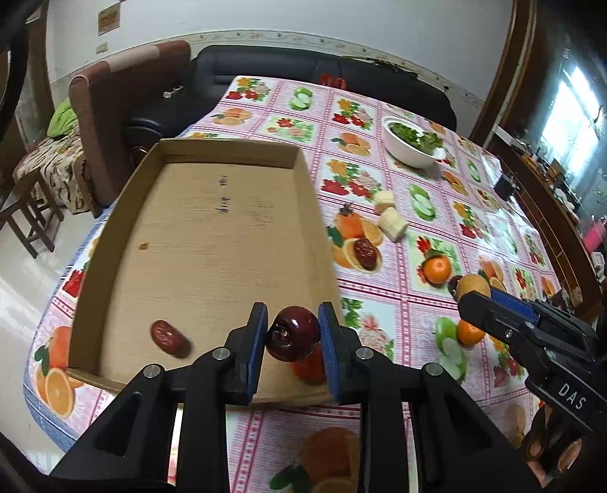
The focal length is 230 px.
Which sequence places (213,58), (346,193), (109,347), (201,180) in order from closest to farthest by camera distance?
(109,347), (201,180), (346,193), (213,58)

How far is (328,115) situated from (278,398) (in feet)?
1.678

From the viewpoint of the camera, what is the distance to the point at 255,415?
0.139m

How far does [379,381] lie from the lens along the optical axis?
0.209 feet

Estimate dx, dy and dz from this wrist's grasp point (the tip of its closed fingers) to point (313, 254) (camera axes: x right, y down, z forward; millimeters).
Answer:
(21, -29, 94)

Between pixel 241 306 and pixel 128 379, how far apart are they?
0.119m

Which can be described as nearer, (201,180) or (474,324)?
(474,324)

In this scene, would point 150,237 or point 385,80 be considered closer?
point 150,237

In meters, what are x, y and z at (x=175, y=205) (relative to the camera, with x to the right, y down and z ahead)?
(-0.135, -0.051, 0.245)

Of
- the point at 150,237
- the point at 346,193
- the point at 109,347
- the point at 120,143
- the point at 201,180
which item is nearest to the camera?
the point at 109,347

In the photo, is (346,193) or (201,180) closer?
(201,180)

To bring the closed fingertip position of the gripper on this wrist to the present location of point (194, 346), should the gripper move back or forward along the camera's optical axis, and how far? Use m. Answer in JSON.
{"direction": "forward", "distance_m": 0.030}

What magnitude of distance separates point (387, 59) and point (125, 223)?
1.806 meters

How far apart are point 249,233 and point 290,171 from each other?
13.5cm

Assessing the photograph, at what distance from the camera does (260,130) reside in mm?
386

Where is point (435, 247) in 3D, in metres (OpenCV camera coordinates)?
(0.198, -0.001, 0.280)

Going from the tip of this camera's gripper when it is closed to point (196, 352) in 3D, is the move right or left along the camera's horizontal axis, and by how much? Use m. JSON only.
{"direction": "left", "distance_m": 0.074}

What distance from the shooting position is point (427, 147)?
0.381 m

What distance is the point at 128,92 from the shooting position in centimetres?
82.4

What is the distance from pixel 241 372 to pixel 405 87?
1699 millimetres

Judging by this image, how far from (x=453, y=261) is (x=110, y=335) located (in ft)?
1.329

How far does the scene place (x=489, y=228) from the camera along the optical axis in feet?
1.103

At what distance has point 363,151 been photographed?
399mm

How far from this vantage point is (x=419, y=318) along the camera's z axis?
21.2 centimetres

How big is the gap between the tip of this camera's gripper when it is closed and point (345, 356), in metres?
0.055

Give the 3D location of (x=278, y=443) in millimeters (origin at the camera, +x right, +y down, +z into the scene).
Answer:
(-10, 141, 126)

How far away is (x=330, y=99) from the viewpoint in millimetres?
462
